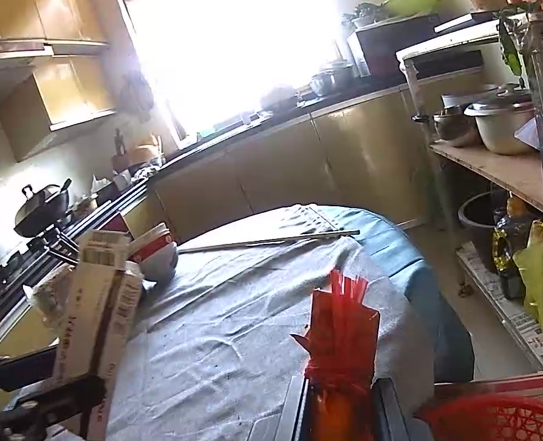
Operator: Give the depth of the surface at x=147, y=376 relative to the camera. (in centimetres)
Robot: Around 48.9 centimetres.
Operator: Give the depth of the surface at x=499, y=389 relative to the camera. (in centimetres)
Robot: Around 40.7 centimetres.
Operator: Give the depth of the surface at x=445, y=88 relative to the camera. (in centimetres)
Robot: Around 150.9 centimetres.
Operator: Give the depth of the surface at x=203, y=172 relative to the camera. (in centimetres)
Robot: Around 182.1 centimetres.
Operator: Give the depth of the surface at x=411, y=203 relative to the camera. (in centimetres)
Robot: Around 171.4 centimetres.
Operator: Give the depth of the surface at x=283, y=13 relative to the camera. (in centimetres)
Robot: Around 206.7 centimetres.
